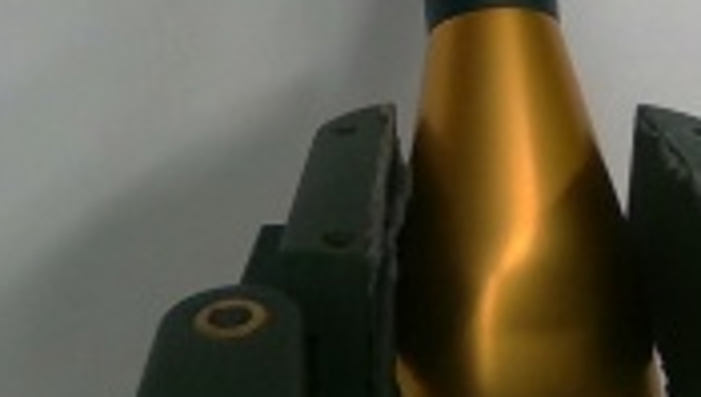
- When you look at this picture and think about how far things are from the camera, which would you say is nearer, the point at (170, 290) or the point at (614, 386)? Reply in plain English.
- The point at (614, 386).
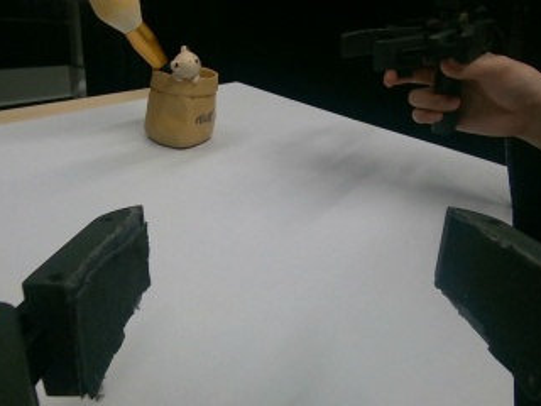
- When you look at this picture and think about how far things are from the camera, which would you say is nearer, the point at (242, 386) or the point at (489, 381)? Reply in plain English.
- The point at (242, 386).
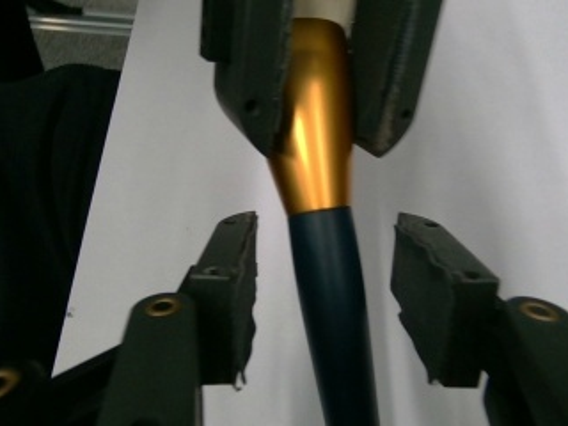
- When you look at this picture and think about how far things are from the camera, which would you say is nearer, the point at (212, 375) or the point at (181, 206)? Reply in plain English.
- The point at (212, 375).
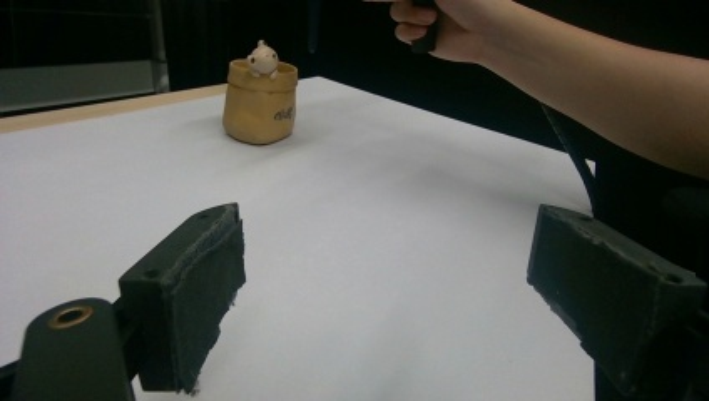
- When you look at this picture and think about how far things are from the camera, which would you say is nearer, the point at (447, 219) or the point at (104, 279)? Reply in plain English.
- The point at (104, 279).
